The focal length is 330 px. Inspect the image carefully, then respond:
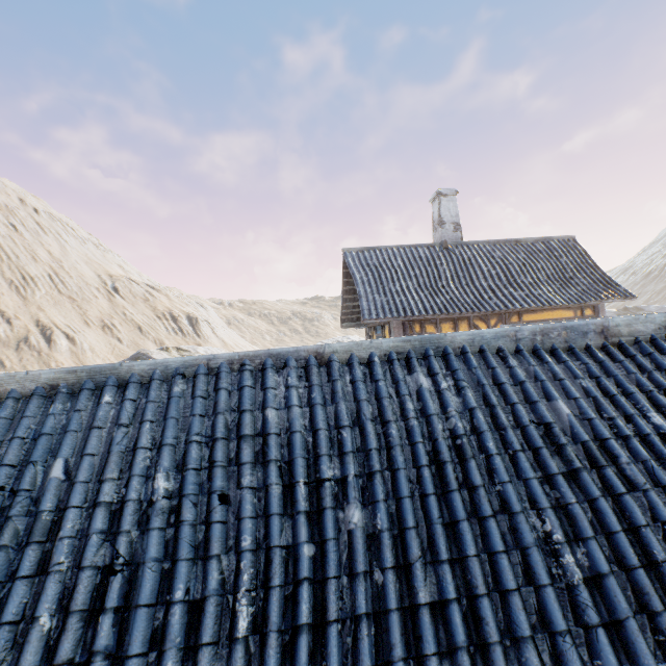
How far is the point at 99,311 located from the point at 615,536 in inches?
2666

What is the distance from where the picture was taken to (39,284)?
52.4m

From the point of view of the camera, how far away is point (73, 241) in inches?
2844

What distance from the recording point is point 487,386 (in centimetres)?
291

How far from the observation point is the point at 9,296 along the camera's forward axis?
156 feet

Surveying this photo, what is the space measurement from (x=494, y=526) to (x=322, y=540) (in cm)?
118

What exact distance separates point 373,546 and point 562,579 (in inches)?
47.6

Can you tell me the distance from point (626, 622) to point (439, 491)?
1204 millimetres

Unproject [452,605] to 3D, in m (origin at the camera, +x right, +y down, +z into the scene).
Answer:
(0.71, 1.63, 2.00)

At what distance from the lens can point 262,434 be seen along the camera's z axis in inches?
103

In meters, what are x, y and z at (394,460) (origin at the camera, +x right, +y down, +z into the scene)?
(0.47, 0.96, 2.50)

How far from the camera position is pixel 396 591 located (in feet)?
6.71

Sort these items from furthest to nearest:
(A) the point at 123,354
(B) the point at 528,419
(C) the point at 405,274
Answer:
1. (A) the point at 123,354
2. (C) the point at 405,274
3. (B) the point at 528,419

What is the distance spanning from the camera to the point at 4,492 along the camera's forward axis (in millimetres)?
2270

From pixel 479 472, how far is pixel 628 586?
103cm

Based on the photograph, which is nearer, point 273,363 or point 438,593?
point 438,593

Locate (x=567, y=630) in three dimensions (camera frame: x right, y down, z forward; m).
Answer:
(1.38, 1.75, 1.96)

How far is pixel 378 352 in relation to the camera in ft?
10.2

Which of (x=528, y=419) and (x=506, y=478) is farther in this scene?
(x=528, y=419)

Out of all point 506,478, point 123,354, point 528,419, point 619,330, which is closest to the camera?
point 506,478

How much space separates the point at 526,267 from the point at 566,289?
1.62 metres

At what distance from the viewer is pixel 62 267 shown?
197 feet
